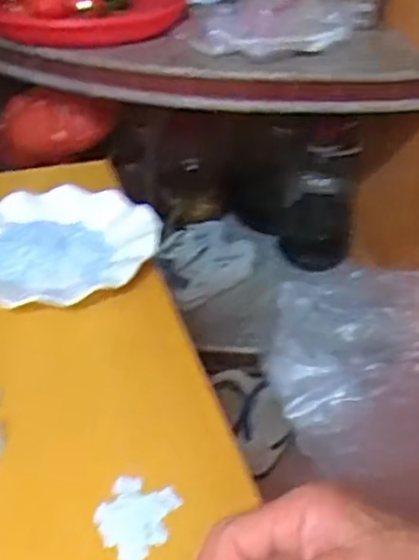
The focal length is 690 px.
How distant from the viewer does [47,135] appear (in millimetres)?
1220

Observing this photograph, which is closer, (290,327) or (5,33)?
(5,33)

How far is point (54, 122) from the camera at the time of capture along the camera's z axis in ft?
3.887

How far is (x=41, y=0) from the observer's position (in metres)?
1.122

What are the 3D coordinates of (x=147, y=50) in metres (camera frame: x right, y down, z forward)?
(-0.095, -0.349, 1.027)

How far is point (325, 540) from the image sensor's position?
306 mm

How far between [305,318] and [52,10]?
2.248ft

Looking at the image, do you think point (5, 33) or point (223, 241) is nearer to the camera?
point (5, 33)

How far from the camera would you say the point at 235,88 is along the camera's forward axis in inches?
38.86

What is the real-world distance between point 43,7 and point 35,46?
107 millimetres

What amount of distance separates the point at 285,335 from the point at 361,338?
0.136 meters

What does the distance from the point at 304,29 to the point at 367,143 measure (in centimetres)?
36.0

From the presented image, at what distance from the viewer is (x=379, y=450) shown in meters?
1.083

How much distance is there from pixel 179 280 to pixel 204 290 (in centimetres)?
5.7

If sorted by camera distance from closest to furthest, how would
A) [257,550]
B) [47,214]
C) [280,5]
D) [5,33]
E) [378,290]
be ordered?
[257,550]
[47,214]
[280,5]
[5,33]
[378,290]

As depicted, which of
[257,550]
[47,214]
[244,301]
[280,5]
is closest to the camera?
[257,550]

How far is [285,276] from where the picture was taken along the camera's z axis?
1492 mm

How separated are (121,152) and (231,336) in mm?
432

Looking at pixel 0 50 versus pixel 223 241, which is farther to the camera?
pixel 223 241

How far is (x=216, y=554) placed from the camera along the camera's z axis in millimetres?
329

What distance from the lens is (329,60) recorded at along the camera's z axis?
1009mm

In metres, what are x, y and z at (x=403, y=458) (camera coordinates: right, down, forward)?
(0.302, 0.276, 1.083)

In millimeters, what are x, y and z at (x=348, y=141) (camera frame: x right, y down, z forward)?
(269, -269, 1304)
